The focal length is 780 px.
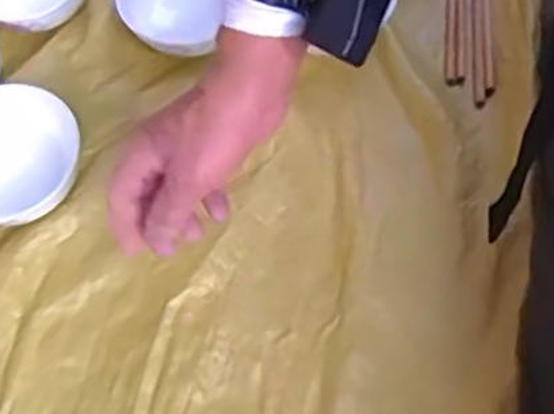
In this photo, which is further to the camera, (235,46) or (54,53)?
(54,53)

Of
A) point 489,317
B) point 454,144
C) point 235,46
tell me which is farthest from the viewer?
point 454,144

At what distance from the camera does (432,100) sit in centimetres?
64.8

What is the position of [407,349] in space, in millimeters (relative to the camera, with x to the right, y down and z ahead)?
(93, 102, 554)

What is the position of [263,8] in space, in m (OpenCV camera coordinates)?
(-0.007, -0.107, 0.416)

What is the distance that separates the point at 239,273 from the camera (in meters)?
0.589

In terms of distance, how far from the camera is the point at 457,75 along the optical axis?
0.653m

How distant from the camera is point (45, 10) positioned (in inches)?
25.73

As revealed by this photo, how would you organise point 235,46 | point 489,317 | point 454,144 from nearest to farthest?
point 235,46 → point 489,317 → point 454,144

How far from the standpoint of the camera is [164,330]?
574mm

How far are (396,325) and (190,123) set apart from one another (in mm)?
224

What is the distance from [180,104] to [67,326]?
0.222 meters

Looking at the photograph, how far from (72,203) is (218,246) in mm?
122

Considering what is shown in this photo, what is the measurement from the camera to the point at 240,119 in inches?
17.14

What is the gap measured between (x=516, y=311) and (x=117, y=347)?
291 millimetres

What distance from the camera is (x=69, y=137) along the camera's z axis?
0.627 meters

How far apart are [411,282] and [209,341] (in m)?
0.153

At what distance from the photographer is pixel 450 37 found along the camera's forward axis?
66.9 centimetres

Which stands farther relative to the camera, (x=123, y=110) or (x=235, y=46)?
(x=123, y=110)

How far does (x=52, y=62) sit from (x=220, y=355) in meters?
0.286

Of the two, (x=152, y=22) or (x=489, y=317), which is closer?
(x=489, y=317)

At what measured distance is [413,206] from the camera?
0.606m

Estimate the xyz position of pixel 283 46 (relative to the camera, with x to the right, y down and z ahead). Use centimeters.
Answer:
(0.4, -8.9, 42.9)
